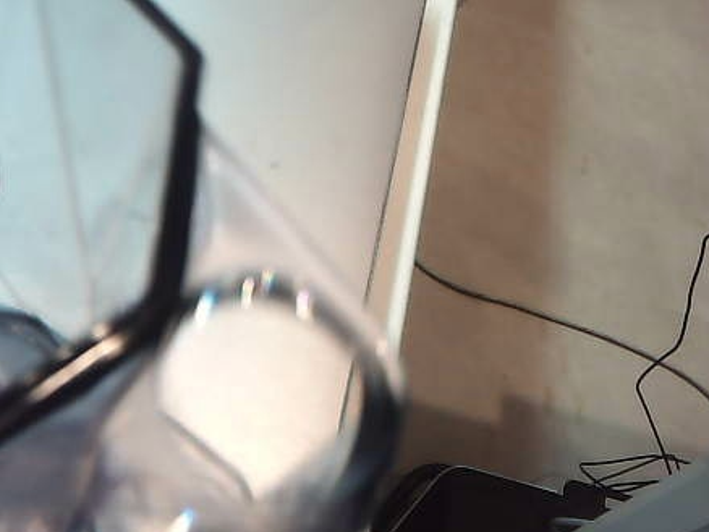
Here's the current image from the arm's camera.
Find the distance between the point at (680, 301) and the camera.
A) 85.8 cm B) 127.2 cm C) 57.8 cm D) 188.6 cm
B) 127.2 cm
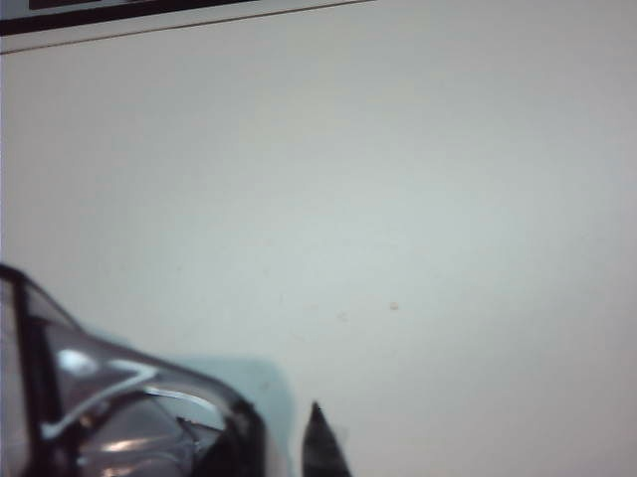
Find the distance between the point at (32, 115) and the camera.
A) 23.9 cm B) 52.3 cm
A) 23.9 cm
